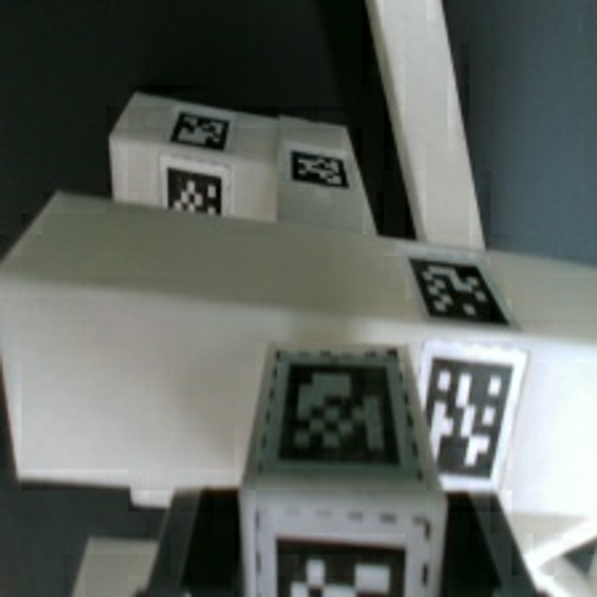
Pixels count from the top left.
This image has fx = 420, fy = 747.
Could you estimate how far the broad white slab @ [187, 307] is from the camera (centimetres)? About 9.8 cm.
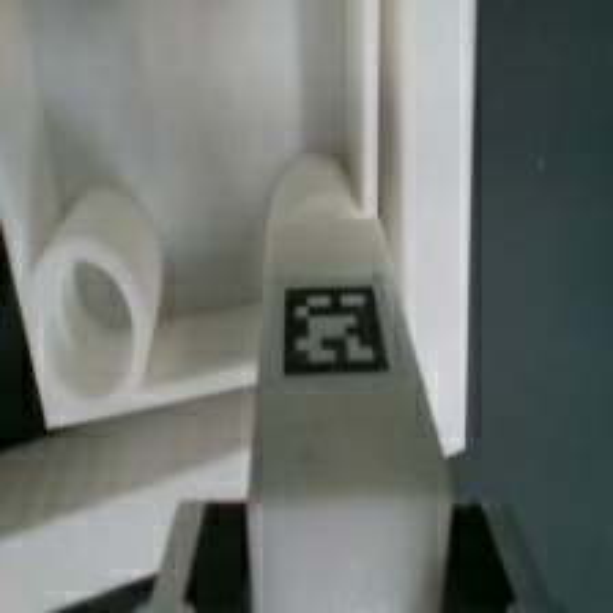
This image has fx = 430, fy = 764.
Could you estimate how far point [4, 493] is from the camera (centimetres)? About 15.1 cm.
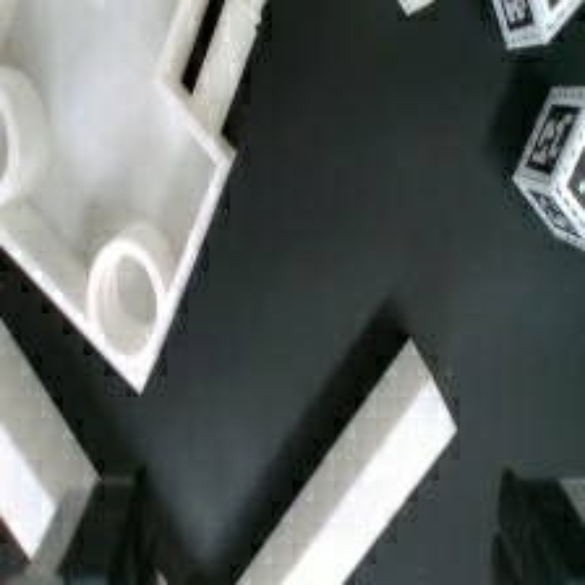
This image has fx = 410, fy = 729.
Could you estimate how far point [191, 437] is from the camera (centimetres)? About 22.0 cm.
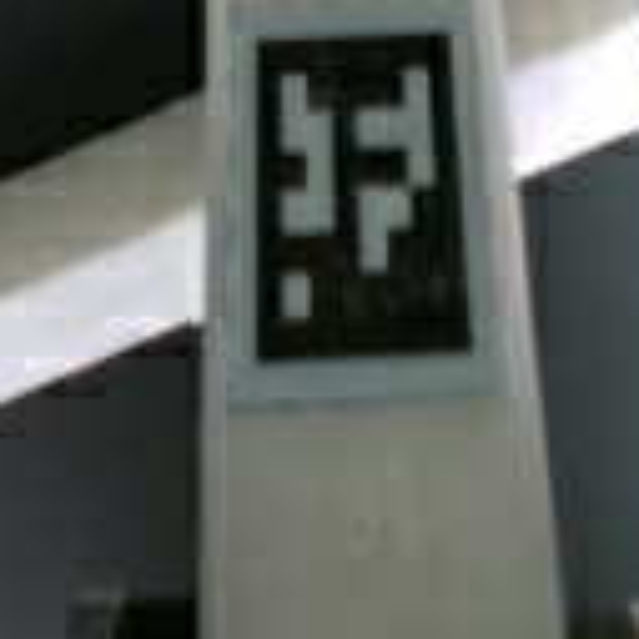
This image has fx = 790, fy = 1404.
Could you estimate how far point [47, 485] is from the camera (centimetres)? About 28.5 cm.
